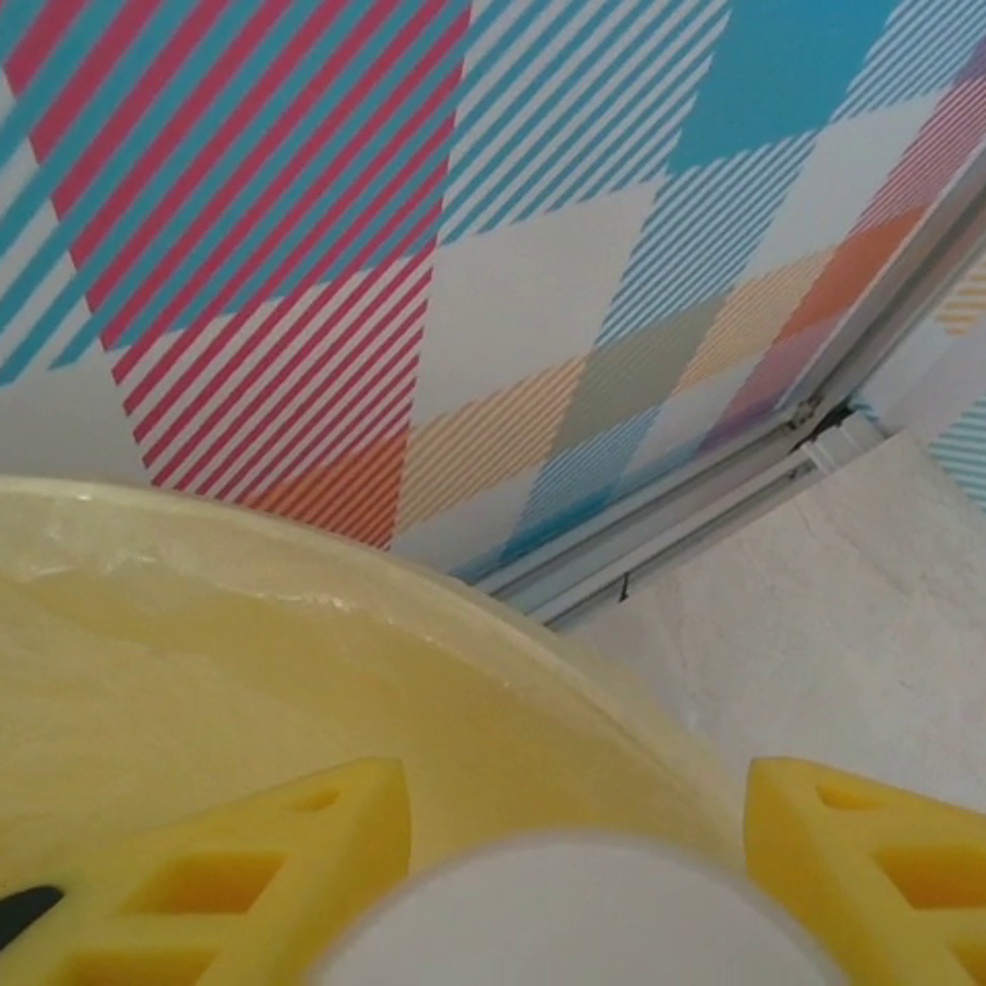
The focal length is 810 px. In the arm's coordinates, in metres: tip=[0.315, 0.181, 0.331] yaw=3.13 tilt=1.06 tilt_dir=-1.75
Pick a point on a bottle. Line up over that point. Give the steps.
Bottle: pixel (572, 927)
Going straight down, the gripper lands at: (368, 965)
Error right in the picture: about -0.009 m (as if seen from straight overhead; perspective puts the point's pixel right of the landing spot)
Error up in the picture: about -0.016 m (as if seen from straight overhead; perspective puts the point's pixel above the landing spot)
Picture right, in the arm's axes = (cos(yaw), sin(yaw)) = (cos(3.13), sin(3.13)) = (-1.000, 0.012)
Picture up, in the arm's axes = (-sin(yaw), cos(yaw)) = (-0.012, -1.000)
Move = error right * picture right + error up * picture up = -0.009 * (-1.000, 0.012) + (-0.016) * (-0.012, -1.000) = (0.009, 0.016) m
Goal = tip + move = (0.315, 0.181) + (0.009, 0.016) = (0.324, 0.197) m
Length of the move = sqrt(0.009^2 + 0.016^2) = 0.018 m
Already lined up (within 0.02 m)? 0.018 < 0.02, so yes
